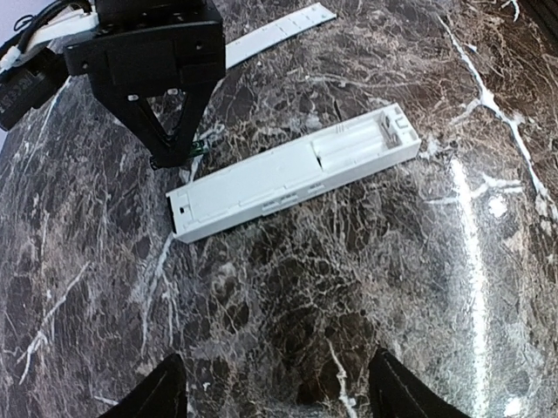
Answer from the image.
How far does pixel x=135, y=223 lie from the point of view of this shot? Approximately 20.3 centimeters.
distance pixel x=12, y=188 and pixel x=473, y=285 Approximately 46.2 centimeters.
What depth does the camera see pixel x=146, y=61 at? Approximately 10.0 centimeters.
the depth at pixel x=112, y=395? Approximately 16.5 centimeters.
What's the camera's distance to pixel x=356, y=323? Approximately 14.8 centimeters.
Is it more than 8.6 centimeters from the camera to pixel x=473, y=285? Yes.
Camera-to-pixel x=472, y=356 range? Approximately 12.4 centimeters.
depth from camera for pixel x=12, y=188 Approximately 27.5 centimeters.
